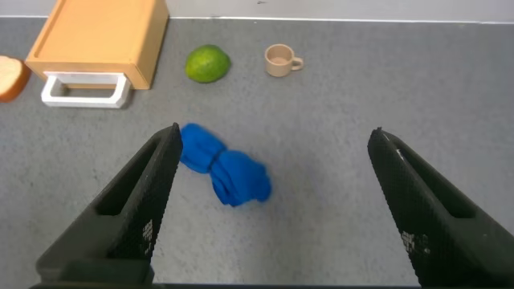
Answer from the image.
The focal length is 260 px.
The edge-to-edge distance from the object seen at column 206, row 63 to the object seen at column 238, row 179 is 11 centimeters.
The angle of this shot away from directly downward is 25 deg.
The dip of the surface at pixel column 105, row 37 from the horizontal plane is 1 deg.
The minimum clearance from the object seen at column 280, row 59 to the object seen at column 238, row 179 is 18 centimeters.
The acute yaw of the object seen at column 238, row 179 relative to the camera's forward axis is 54 deg.
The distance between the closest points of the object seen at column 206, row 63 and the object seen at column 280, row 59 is 7 centimeters.
